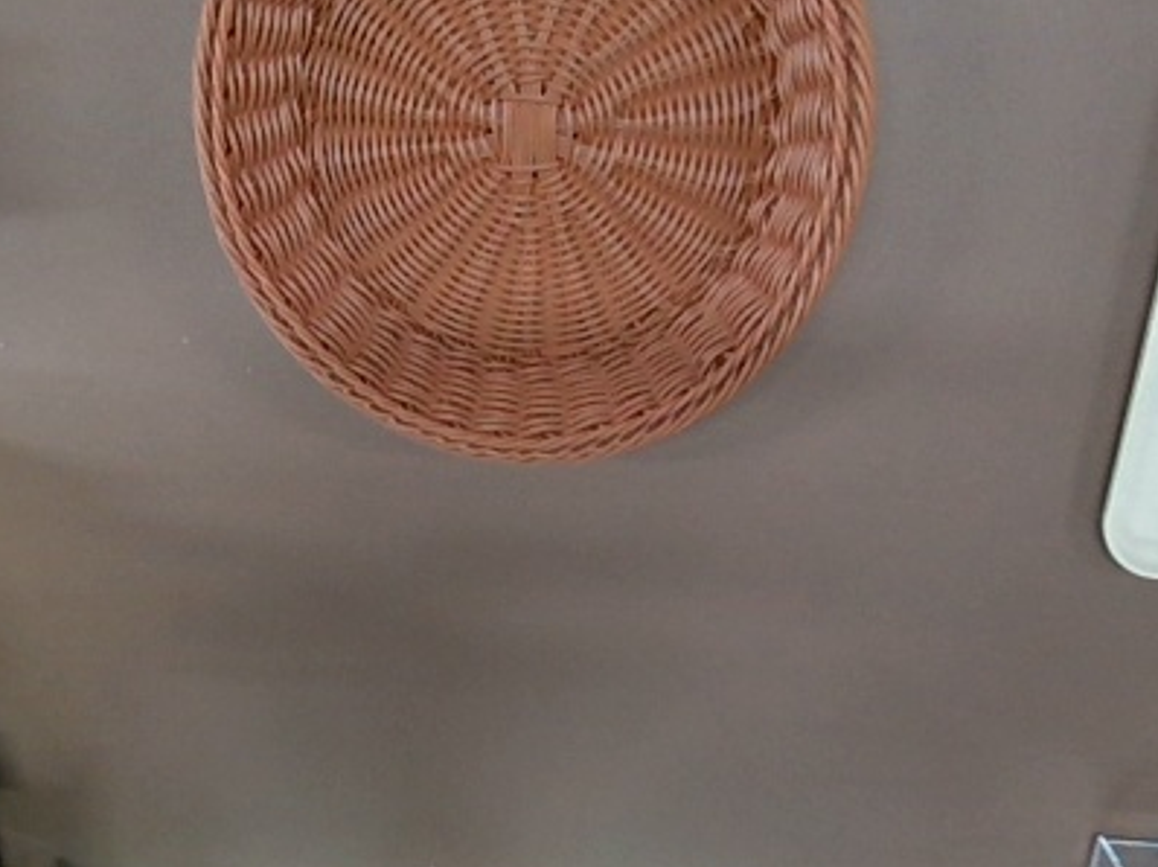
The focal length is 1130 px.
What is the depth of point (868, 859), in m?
0.688
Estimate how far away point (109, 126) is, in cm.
55.4
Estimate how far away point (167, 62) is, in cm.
53.9
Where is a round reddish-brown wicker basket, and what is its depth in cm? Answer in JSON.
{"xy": [539, 126], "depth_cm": 52.2}
